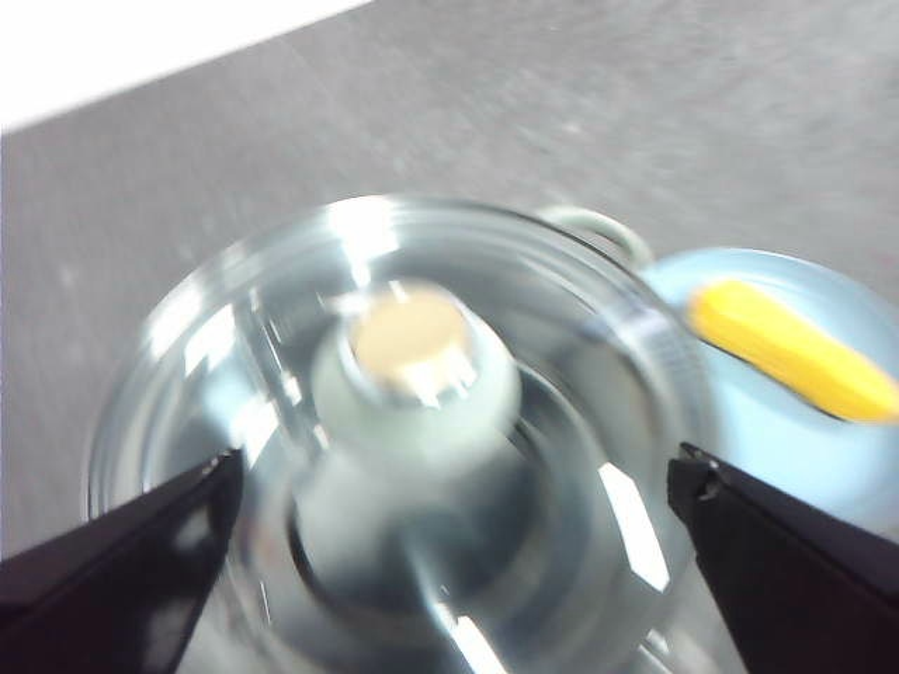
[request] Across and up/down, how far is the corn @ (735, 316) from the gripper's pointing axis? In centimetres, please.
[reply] Right by 17.3 cm, down by 5.6 cm
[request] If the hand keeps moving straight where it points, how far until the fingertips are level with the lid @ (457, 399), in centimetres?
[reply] About 8.5 cm
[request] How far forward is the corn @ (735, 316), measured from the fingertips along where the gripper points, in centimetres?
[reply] About 26.7 cm
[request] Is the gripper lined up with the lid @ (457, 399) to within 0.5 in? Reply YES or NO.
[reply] NO
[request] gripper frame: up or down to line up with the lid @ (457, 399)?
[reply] Down
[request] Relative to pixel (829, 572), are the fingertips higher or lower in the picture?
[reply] Higher
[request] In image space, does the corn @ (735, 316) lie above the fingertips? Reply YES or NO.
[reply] YES
